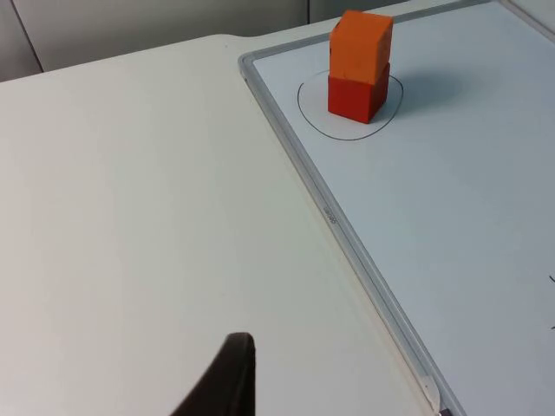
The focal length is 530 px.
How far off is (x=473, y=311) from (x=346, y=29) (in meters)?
0.29

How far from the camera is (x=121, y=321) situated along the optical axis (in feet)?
1.44

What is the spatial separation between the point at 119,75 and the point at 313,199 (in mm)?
329

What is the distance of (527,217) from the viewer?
19.13 inches

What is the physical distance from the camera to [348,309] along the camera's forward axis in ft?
1.43

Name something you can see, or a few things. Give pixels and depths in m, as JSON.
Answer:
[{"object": "bare table", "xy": [131, 217], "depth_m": 0.517}]

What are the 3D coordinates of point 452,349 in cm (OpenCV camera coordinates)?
(13.0, 10.0, 40.7)

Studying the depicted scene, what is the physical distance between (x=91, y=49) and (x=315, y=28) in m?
0.31

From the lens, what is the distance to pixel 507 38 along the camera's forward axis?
2.239 ft

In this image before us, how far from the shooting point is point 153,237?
49.9cm

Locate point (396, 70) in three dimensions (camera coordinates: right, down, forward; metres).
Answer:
(0.140, -0.178, 0.646)

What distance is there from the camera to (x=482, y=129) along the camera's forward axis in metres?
0.57

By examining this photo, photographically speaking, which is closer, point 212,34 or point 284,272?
point 284,272

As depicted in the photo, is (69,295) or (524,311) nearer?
(524,311)

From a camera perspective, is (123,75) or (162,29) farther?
(162,29)

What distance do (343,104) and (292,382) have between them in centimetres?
31.1

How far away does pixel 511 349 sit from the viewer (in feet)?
1.32

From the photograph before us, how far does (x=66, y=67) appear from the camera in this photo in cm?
75.6
